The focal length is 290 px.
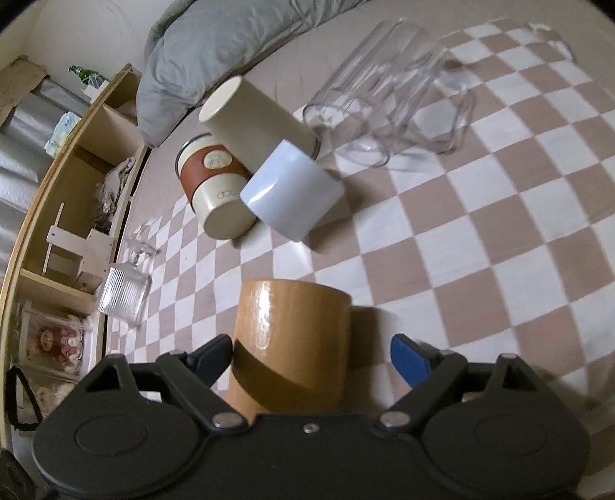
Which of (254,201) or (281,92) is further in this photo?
(281,92)

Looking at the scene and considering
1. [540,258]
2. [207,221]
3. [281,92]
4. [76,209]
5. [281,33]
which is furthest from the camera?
[76,209]

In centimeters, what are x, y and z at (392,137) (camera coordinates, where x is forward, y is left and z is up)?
(20.6, -6.3, 10.3)

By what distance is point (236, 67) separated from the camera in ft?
2.174

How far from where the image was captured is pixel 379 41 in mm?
173

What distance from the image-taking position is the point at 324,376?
0.128 metres

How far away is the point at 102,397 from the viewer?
0.053m

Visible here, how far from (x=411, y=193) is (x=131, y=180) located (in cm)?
92.7

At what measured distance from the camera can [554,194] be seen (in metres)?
0.131

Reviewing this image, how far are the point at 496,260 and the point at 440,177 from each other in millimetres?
74

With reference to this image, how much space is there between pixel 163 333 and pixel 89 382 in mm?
284

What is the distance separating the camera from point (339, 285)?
20.3 cm

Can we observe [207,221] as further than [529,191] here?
Yes

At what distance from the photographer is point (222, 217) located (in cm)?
25.4

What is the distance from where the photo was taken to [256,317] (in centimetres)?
13.4

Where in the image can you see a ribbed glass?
(123, 296)

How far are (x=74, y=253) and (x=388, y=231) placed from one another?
2.454 feet

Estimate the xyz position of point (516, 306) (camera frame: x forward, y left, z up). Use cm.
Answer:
(13.2, -11.5, -2.2)
